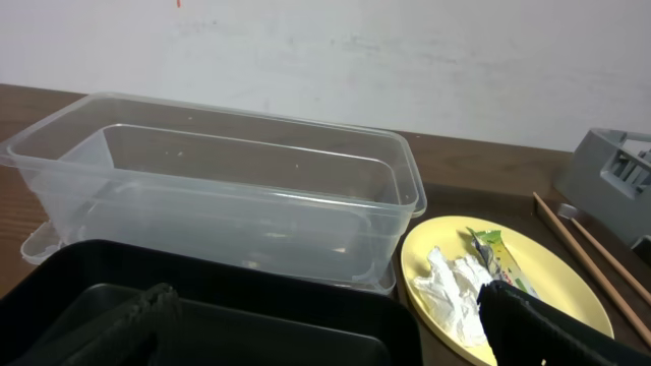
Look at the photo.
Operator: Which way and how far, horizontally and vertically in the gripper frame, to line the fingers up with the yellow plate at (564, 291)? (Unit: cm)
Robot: Shift 23.4 centimeters to the right and 16.6 centimeters down.
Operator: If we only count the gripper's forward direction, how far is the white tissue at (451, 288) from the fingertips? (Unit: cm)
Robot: The white tissue at (451, 288): 13.9 centimeters.
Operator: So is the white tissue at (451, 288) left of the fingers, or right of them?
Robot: From what I can see, right.
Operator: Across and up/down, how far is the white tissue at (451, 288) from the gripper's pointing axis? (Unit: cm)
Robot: Aligning the claw with the white tissue at (451, 288) in the end effector's frame takes 10.4 centimeters to the right and 12.9 centimeters down.
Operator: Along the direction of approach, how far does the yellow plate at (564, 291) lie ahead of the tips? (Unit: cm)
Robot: Roughly 17.3 centimeters ahead of the tips.
